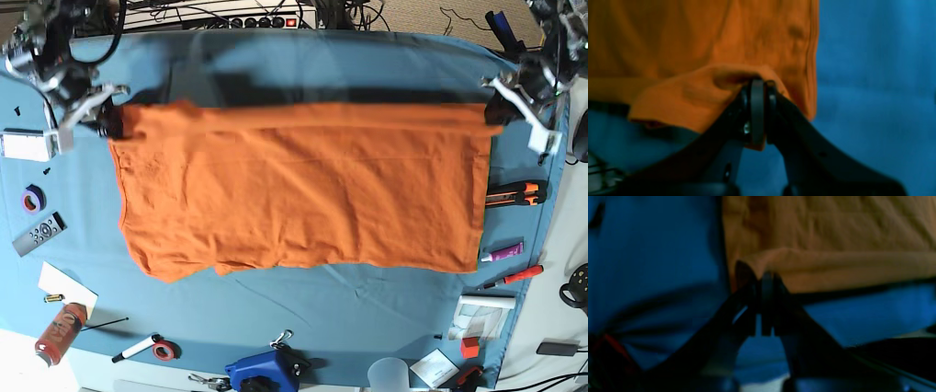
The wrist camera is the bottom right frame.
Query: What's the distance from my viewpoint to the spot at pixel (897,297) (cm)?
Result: 22.8 centimetres
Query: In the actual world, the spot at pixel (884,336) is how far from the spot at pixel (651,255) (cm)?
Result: 31.8 centimetres
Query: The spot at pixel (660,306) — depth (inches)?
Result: 5.5 inches
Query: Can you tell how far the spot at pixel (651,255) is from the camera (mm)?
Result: 135 millimetres
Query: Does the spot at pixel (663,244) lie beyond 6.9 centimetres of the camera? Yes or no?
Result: yes
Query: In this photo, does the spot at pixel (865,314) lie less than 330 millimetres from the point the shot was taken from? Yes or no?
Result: yes
